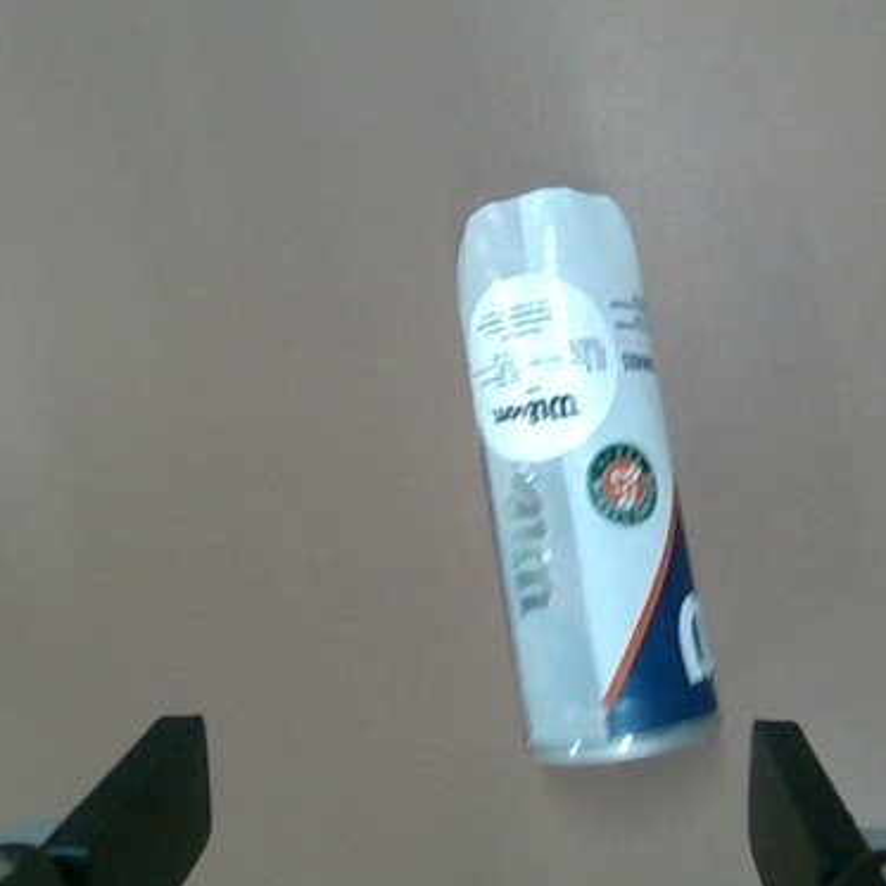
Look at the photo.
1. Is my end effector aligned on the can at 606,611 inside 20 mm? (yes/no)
no
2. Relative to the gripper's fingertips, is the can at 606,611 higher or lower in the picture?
higher
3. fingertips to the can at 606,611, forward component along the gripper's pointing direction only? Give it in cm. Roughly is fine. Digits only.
16
